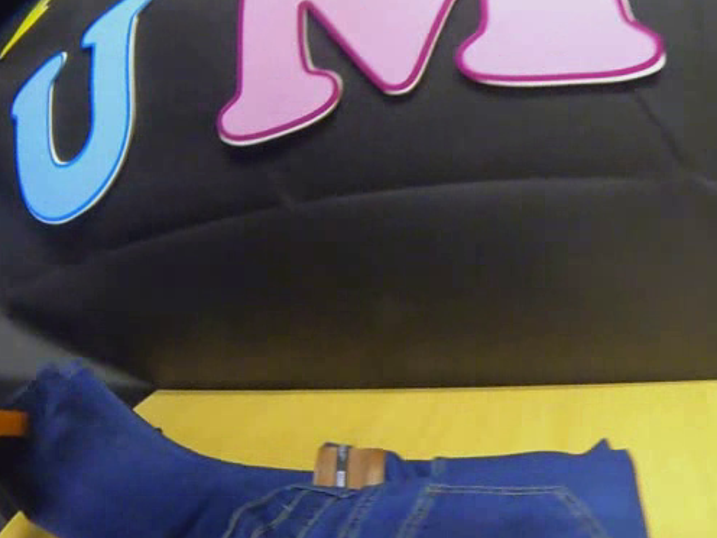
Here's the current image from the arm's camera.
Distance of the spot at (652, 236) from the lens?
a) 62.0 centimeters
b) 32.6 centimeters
b) 32.6 centimeters
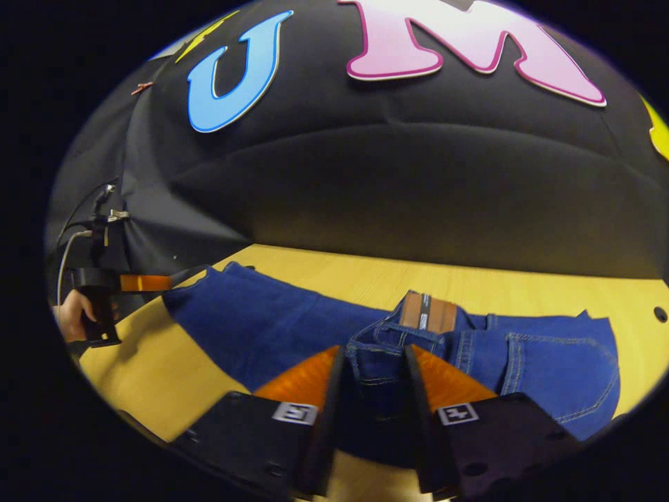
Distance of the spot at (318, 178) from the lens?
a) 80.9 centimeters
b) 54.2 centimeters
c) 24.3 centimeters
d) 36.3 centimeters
d) 36.3 centimeters
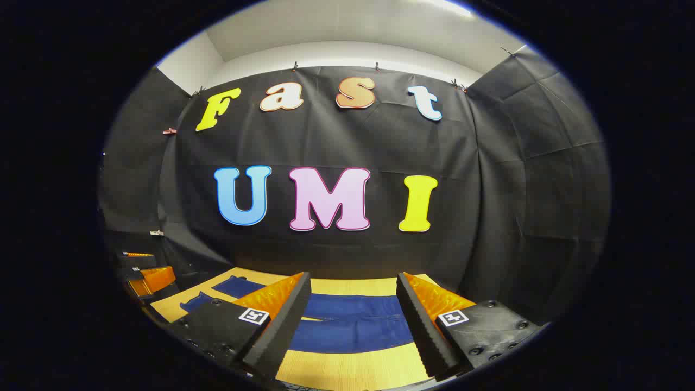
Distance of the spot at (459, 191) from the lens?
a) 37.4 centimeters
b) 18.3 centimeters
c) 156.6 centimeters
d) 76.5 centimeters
d) 76.5 centimeters
